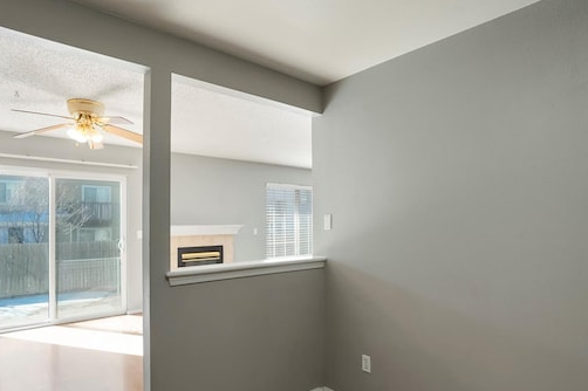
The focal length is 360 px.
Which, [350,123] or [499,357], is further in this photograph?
[350,123]

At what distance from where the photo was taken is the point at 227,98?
309 centimetres

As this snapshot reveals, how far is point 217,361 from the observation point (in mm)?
2118

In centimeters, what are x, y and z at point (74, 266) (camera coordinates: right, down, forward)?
(-302, 98, 480)

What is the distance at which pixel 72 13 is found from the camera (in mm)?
1712

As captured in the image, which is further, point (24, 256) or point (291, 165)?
point (291, 165)

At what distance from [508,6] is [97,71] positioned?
2.57 metres

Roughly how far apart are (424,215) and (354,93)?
104 cm

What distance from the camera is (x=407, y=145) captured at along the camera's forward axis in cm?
227

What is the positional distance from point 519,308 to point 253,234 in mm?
5035

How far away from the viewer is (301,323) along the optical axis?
2.57 meters

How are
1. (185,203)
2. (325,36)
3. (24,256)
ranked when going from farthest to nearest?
(185,203) → (24,256) → (325,36)

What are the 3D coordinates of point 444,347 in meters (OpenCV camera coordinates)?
(0.87, 0.88, 2.03)

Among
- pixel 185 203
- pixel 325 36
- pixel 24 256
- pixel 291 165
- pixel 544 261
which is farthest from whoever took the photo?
pixel 291 165

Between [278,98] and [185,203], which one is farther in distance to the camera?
[185,203]

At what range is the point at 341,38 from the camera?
2100mm

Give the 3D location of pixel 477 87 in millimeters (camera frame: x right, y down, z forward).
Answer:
(999, -588, 1986)

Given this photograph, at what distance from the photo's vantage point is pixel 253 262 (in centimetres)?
235

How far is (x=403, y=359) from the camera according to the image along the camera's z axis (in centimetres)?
221

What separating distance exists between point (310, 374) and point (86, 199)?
403 centimetres

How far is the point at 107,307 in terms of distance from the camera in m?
4.98

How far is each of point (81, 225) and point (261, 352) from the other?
12.4 feet

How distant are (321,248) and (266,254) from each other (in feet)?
13.1
